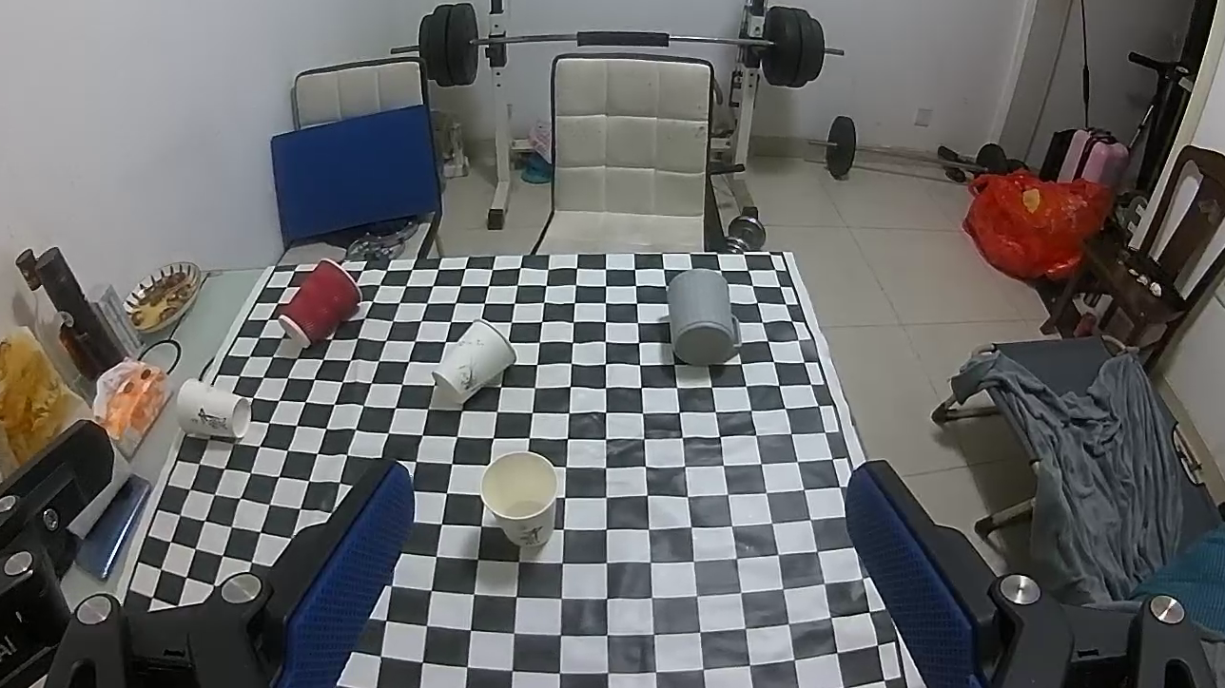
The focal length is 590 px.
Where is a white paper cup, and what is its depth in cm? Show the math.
Location: (476, 361)
Opposite edges: (439, 395), (502, 336)
Size in pixels = √((502 − 439)² + (395 − 336)²) = 86 px
Physical size ≈ 10.7 cm
Depth = focal length × physical size ÷ size in pixels = 590 × 10.7 ÷ 86 = 73.4 cm
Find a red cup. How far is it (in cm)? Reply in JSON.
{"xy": [328, 296], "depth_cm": 75.4}
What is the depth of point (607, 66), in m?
1.352
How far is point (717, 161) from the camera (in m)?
2.432
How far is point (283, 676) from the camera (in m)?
0.062
